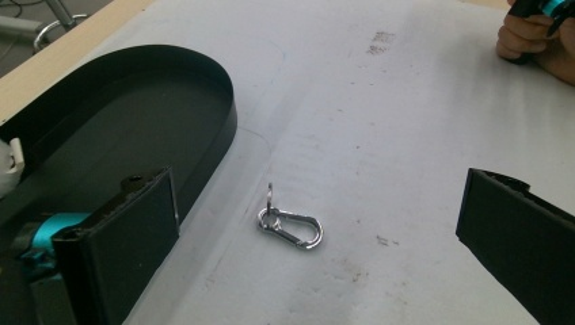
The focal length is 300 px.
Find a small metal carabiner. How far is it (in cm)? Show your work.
Location: (269, 226)
Edge pixels: (267, 207), (316, 245)
Size in the image = √((316 - 267)² + (245 - 207)²) = 62 px
Actual size ≈ 4.5 cm
Depth = focal length · actual size / size in the image = 300 · 4.5 / 62 = 21.8 cm
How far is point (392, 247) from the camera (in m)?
0.21
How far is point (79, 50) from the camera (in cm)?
34.9
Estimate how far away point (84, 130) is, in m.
0.26
